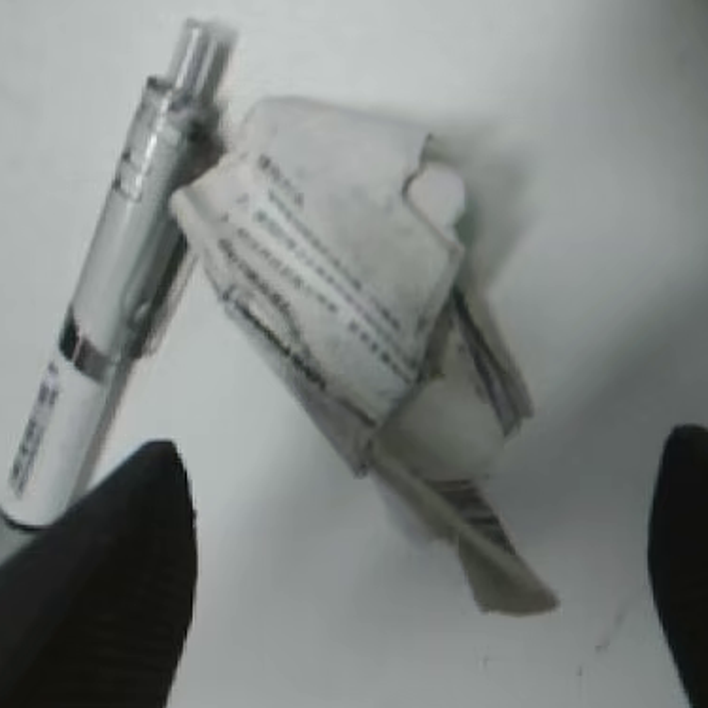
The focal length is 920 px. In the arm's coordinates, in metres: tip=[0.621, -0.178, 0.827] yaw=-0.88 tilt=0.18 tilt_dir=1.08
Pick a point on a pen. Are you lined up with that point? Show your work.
Pen: at (136, 267)
Where the gripper would land: (435, 391)
Gap right in the picture ≈ -0.053 m
Gap up in the picture ≈ 0.021 m
Picture right, in the arm's axes = (cos(yaw), sin(yaw)) = (cos(-0.88), sin(-0.88)) = (0.637, -0.771)
Picture up, in the arm's axes = (-sin(yaw), cos(yaw)) = (0.771, 0.637)
Move = gap right × picture right + gap up × picture up = -0.053 × (0.637, -0.771) + 0.021 × (0.771, 0.637) = (-0.018, 0.054) m
New position = tip + move = (0.621, -0.178) + (-0.018, 0.054) = (0.603, -0.124) m
Length of the move = √((-0.018)² + 0.054²) = 0.057 m
Lined up (within 0.02 m)? 0.057 ≥ 0.02, so no
